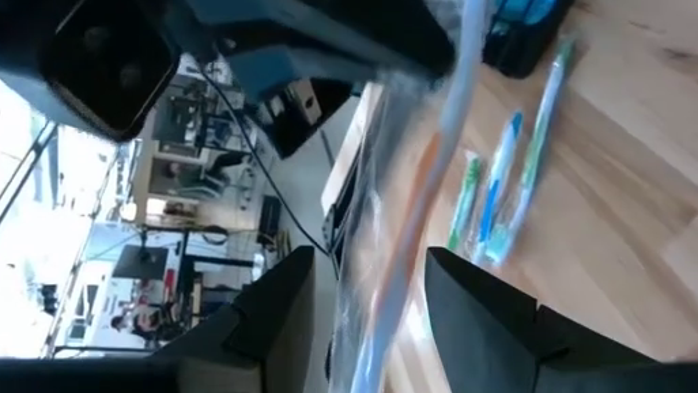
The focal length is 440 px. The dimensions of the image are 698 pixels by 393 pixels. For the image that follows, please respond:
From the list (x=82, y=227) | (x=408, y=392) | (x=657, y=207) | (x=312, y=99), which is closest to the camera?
(x=312, y=99)

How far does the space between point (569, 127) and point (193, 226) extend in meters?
4.216

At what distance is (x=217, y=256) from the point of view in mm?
4123

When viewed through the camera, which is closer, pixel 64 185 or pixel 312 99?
pixel 312 99

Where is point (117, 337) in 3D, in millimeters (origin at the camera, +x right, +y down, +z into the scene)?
(-1935, 1183, 3639)

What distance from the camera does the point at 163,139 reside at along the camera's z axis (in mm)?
4478

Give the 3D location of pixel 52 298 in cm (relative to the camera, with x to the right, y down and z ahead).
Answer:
(-251.0, 86.3, 366.0)

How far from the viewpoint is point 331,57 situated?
134mm

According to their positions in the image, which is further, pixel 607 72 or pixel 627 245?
pixel 607 72

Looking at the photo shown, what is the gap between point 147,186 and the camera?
167.38 inches

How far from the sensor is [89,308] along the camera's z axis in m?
3.700

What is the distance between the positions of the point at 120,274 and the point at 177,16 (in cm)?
426.2

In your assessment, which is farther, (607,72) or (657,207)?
(607,72)

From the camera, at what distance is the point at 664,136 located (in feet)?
0.886

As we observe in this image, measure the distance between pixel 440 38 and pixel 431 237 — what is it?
396 millimetres

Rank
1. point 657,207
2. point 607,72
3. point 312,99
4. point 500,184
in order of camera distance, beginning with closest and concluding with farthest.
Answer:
point 312,99
point 657,207
point 607,72
point 500,184

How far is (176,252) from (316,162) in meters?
1.562

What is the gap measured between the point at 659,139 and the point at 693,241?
0.066 metres

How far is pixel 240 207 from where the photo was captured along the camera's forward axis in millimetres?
4413

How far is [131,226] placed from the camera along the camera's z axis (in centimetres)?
406.6

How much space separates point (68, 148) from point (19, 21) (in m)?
4.772

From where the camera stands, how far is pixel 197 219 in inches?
166.97

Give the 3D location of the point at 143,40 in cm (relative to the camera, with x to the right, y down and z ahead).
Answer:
(-7.4, -5.6, 15.6)
